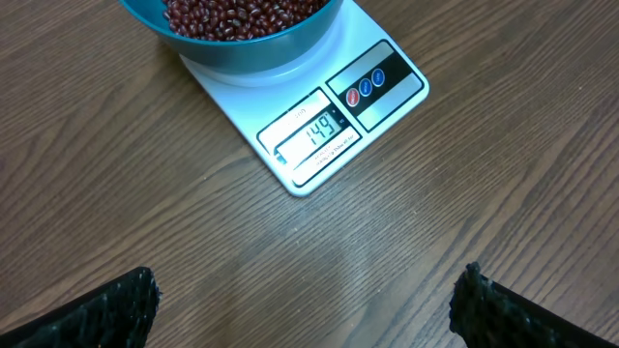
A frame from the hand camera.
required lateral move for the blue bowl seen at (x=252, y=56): Left.
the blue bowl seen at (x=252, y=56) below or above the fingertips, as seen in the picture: Above.
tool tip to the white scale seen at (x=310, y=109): 7.2 in.
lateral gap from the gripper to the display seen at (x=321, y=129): Right: 0.4 in.
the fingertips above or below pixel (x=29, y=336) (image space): Above.
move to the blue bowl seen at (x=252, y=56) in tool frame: Left: 1.4 in / up: 2.1 in / forward: 5.5 in.
